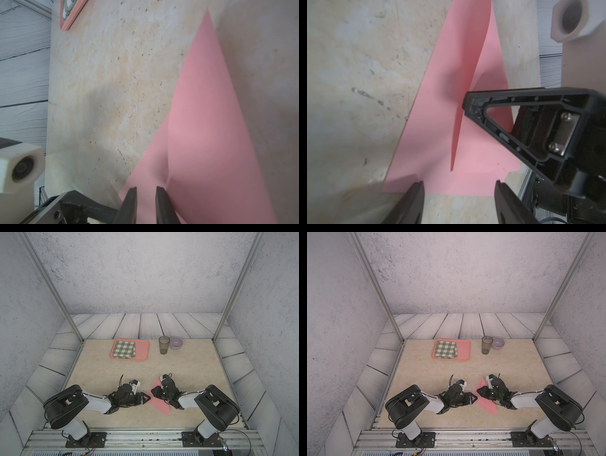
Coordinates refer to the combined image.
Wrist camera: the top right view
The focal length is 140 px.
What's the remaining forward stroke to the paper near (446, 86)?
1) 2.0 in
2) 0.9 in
1
